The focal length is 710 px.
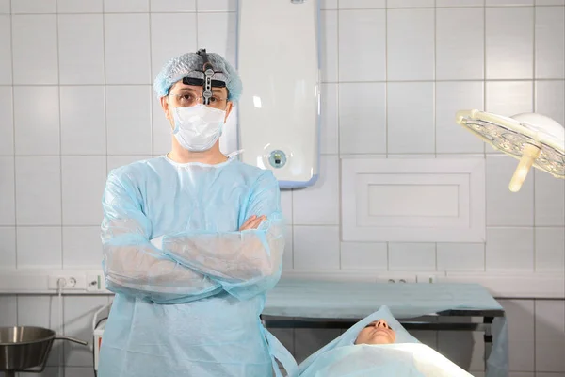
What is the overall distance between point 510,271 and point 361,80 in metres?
1.06

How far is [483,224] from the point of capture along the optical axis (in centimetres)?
309

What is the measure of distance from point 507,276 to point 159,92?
179 centimetres

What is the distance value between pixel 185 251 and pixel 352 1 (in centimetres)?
174

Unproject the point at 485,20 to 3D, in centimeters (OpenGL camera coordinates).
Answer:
(88, 73, -306)

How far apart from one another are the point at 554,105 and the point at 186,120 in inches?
71.8

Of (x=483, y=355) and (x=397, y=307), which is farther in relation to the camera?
(x=483, y=355)

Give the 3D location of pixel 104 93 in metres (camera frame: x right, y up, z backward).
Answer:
(-0.79, 0.42, -3.15)

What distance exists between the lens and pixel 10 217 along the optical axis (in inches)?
126

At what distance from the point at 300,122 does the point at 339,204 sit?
0.41 metres

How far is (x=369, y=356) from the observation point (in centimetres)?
208

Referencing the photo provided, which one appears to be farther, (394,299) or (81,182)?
(81,182)

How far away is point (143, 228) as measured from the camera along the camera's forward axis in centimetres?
184

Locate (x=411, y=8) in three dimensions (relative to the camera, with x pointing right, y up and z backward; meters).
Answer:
(0.56, 0.78, -3.07)

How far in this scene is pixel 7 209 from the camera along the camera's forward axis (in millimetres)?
3207

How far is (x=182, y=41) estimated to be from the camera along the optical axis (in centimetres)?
313

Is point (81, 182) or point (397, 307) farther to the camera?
point (81, 182)

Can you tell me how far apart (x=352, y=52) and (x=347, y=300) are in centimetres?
110

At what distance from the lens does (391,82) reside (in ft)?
10.1

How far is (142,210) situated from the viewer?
192 cm

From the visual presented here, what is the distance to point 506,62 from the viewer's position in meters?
3.07
